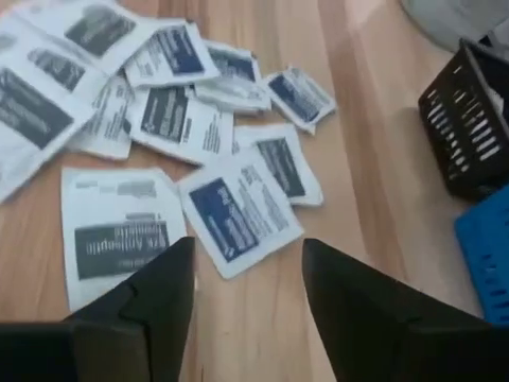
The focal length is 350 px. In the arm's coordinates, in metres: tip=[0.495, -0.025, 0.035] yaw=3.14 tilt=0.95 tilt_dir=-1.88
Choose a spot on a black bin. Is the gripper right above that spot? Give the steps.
Black bin: at (479, 115)
Going straight down, the gripper lands at: (200, 285)
Offset right in the image ≈ 0.178 m
Offset up in the image ≈ 0.120 m
Image right, in the arm's axes = (cos(yaw), sin(yaw)) = (cos(3.14), sin(3.14)) = (-1.000, 0.002)
Image up, in the arm's axes = (-sin(yaw), cos(yaw)) = (-0.002, -1.000)
Move = offset right × image right + offset up × image up = 0.178 × (-1.000, 0.002) + 0.120 × (-0.002, -1.000) = (-0.178, -0.120) m
Goal = tip + move = (0.495, -0.025) + (-0.178, -0.120) = (0.317, -0.145) m
Length of the move = √((-0.178)² + (-0.120)²) = 0.215 m
Lined up (within 0.02 m)? 0.215 ≥ 0.02, so no
